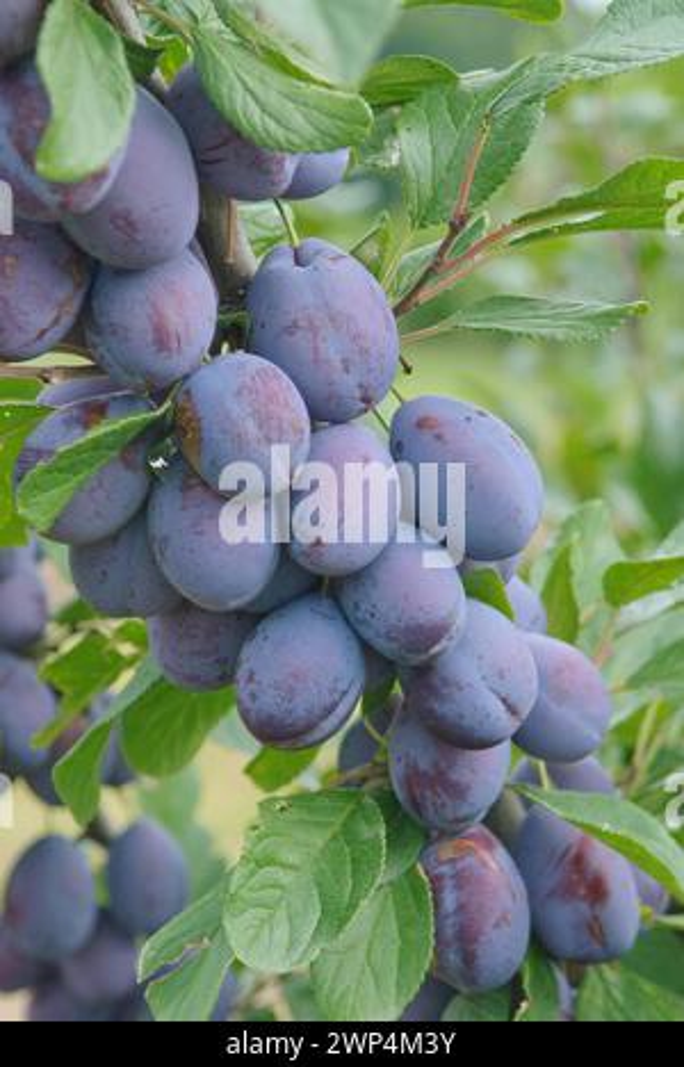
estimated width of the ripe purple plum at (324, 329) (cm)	3.1
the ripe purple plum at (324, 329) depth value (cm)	57.6
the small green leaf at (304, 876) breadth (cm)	3.2
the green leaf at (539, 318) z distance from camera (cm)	63.9
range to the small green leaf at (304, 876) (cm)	62.3
